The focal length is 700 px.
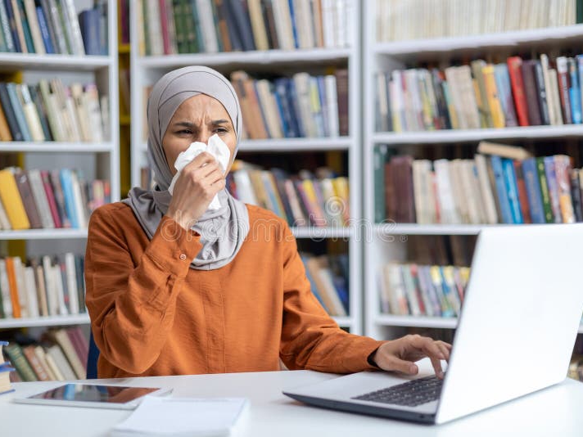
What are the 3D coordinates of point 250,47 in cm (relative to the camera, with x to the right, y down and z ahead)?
(-16, -70, 282)

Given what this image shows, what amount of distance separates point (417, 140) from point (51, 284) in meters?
1.56

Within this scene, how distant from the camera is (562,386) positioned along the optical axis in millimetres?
1191

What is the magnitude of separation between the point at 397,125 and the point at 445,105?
0.20 metres

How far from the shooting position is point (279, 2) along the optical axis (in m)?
2.76

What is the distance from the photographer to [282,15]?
2.77 meters

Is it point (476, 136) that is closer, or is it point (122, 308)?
point (122, 308)

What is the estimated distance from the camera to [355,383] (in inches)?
45.5

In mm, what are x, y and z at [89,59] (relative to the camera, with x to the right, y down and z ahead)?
(-811, -640, 2786)

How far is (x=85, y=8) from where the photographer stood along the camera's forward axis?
2.86 m

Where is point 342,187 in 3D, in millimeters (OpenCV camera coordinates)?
(203, -122, 2758)

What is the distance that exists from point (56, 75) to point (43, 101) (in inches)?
8.8

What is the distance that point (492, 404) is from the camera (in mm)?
1024

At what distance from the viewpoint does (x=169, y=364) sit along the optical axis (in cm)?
145

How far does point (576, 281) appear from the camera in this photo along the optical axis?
110cm

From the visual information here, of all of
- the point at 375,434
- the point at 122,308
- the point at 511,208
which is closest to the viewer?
the point at 375,434

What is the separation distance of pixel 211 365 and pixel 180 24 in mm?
1804

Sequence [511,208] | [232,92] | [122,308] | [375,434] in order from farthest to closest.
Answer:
[511,208]
[232,92]
[122,308]
[375,434]

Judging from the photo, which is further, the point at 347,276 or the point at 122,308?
the point at 347,276

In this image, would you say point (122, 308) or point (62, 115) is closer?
point (122, 308)

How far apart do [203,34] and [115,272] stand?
5.52 ft

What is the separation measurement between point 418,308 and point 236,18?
1374 mm

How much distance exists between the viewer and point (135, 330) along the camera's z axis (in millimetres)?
1244
